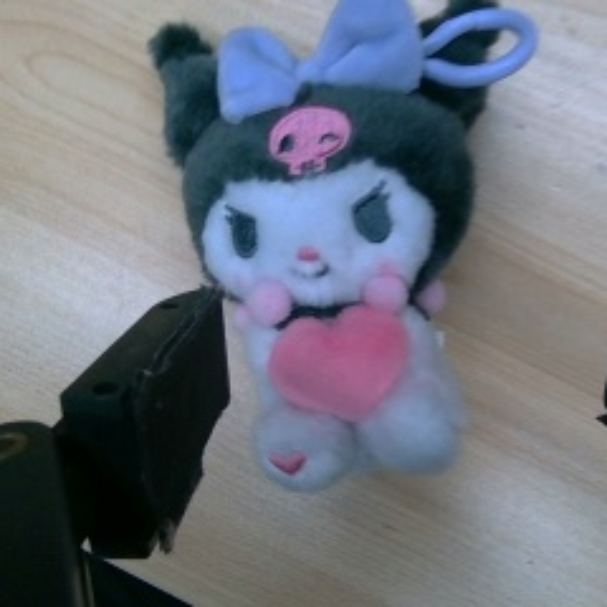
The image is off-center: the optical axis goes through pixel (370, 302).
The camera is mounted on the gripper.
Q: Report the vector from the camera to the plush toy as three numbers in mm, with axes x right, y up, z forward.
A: (-12, 36, 124)
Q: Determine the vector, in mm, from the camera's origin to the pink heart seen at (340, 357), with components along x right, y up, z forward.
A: (-7, -12, 119)
